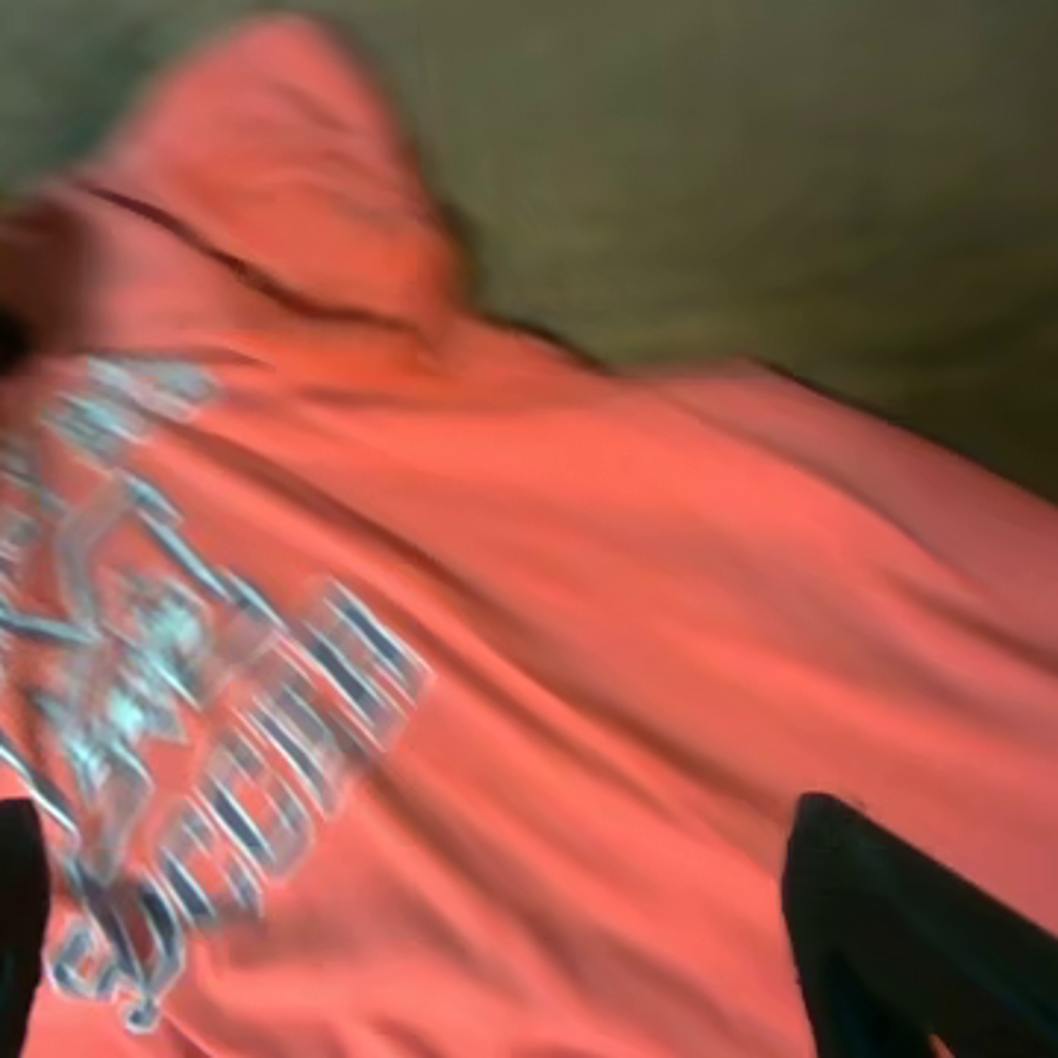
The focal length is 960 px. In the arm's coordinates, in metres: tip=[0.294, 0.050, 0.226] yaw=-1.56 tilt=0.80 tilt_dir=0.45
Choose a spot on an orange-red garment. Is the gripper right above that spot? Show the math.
Orange-red garment: pixel (412, 618)
Spot straight below the gripper: (714, 820)
Offset right in the picture ~ -0.103 m
Offset up in the picture ~ 0.072 m
Picture right, in the arm's axes = (cos(yaw), sin(yaw)) = (cos(-1.56), sin(-1.56)) = (0.011, -1.000)
Picture up, in the arm's axes = (-sin(yaw), cos(yaw)) = (1.000, 0.011)
Move = offset right * picture right + offset up * picture up = -0.103 * (0.011, -1.000) + 0.072 * (1.000, 0.011) = (0.071, 0.104) m
Target = tip + move = (0.294, 0.050) + (0.071, 0.104) = (0.365, 0.154) m
Distance to move = sqrt(0.071**2 + 0.104**2) = 0.126 m
Lined up (within 0.02 m)? 0.126 >= 0.02, so no
